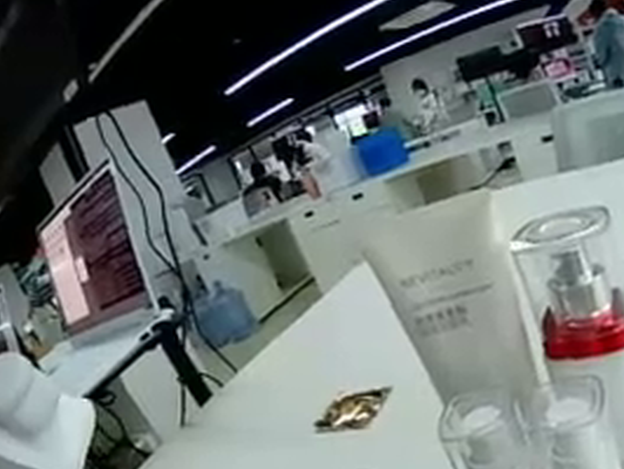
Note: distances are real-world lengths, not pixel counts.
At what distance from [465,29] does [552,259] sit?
572.3 cm

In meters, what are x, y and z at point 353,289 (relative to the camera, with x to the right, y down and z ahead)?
(0.070, 0.095, 0.846)

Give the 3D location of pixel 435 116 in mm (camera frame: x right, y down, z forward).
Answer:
(1235, -1284, 5022)

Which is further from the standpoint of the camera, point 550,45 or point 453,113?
point 453,113

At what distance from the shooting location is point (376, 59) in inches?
214.38

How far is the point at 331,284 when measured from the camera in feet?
10.258

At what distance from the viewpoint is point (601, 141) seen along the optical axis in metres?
1.054

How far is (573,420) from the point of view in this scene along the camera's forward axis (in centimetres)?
13.0

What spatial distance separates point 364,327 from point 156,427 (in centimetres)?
168.0

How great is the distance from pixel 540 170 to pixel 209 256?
7.991ft

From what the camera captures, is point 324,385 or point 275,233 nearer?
point 324,385

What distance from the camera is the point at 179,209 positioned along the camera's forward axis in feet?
13.133

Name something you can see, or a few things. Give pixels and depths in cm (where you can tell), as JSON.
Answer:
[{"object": "white tube", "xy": [463, 284], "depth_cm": 18.9}, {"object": "red band", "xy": [580, 343]}]

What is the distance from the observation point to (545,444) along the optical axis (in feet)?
0.452

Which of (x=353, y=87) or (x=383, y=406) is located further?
(x=353, y=87)

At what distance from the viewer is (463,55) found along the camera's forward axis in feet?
16.967

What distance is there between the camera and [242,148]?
5541 millimetres

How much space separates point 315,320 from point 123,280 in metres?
0.312
